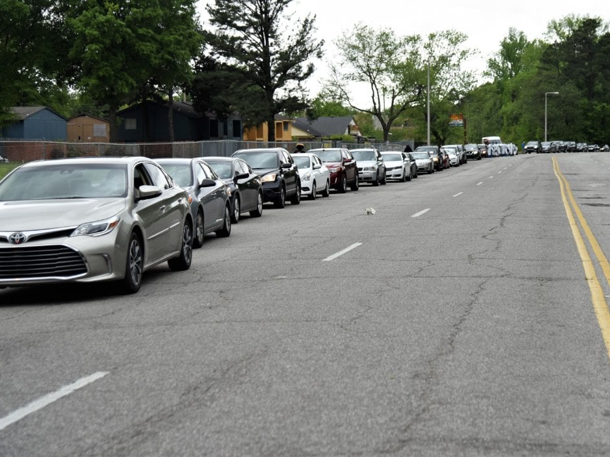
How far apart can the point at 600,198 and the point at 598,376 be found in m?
20.6

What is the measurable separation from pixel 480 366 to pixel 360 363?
801 millimetres

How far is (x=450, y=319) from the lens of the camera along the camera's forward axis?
25.6 feet

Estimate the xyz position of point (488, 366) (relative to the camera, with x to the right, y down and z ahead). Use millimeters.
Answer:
(1227, 927, 6058)

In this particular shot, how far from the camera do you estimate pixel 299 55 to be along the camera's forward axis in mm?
65383

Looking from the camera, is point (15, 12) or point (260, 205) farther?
point (15, 12)

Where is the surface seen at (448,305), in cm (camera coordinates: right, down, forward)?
(135, 72, 853)

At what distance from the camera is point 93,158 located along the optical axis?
36.5 feet

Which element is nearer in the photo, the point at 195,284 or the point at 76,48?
the point at 195,284

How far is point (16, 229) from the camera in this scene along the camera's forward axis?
916 centimetres

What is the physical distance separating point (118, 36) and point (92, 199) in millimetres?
52410

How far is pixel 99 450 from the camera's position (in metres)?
4.45

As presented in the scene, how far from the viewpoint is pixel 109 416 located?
5035mm

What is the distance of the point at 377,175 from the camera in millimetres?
39407

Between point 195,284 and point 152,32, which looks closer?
point 195,284

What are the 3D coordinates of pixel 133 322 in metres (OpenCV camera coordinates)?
(-1.52, 0.83, 8.06)

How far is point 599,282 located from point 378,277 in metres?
2.45

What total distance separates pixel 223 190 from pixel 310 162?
13001mm

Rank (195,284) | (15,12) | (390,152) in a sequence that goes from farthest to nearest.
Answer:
(15,12) → (390,152) → (195,284)

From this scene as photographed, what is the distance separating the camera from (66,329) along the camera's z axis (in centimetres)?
782

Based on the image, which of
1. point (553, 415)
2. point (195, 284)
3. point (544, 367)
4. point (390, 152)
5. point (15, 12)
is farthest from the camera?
point (15, 12)

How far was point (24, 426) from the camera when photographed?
489 cm

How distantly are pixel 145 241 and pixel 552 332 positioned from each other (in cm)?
482
